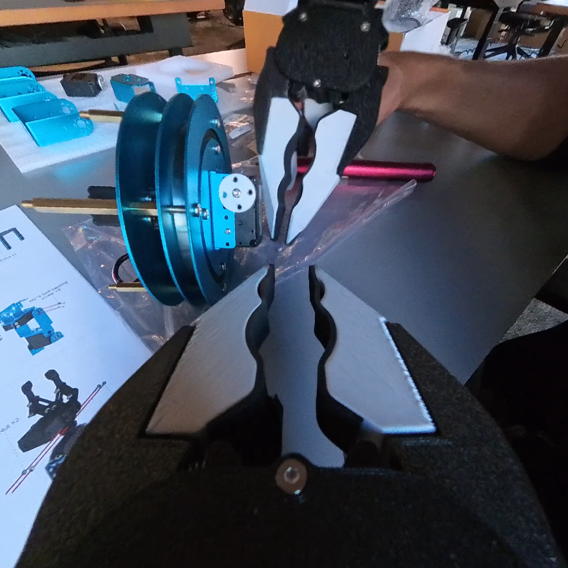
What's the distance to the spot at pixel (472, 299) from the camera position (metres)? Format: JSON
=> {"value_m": 0.212}
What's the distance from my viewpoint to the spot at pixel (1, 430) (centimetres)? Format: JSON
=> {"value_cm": 15.2}
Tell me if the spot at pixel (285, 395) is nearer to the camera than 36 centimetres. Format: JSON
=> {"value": true}
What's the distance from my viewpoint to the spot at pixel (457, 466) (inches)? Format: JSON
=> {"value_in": 2.1}
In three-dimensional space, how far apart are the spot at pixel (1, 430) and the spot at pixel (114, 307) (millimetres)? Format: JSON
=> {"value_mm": 85}
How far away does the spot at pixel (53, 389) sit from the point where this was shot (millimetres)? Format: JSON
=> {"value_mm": 167}
